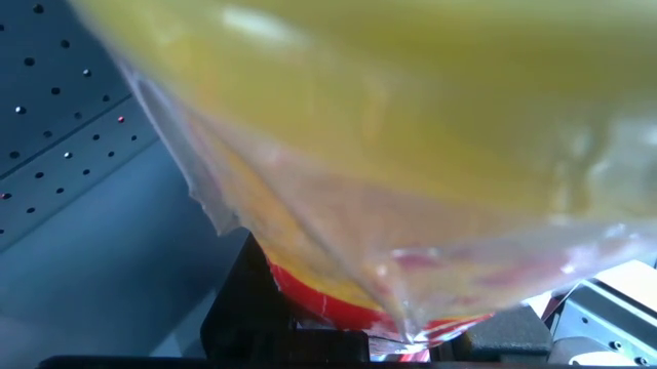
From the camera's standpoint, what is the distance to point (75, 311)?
0.751ft

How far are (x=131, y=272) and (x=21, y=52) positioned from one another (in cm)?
16.1

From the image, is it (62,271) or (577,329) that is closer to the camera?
(62,271)

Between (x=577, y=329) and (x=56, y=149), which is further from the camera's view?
(x=577, y=329)

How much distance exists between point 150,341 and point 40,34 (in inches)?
8.46

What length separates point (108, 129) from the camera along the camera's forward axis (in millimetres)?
280

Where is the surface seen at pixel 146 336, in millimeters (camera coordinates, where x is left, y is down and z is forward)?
(126, 102, 230)

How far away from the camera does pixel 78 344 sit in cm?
22.0

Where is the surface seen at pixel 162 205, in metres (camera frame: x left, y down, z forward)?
(0.140, 0.014, 0.283)

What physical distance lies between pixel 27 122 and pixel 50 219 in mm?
76

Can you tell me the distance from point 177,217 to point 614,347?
48.5cm

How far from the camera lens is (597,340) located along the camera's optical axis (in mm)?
379

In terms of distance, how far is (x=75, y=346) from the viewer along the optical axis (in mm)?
219

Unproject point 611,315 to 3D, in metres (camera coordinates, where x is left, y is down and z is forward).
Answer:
(-0.328, 0.146, 0.384)

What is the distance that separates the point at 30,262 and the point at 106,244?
4.8cm

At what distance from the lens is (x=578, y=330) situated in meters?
0.384

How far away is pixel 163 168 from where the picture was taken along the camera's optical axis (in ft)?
0.992

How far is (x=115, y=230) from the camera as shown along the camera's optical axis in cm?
26.5

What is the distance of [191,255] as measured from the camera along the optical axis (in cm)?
26.3

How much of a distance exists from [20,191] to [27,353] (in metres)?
0.113
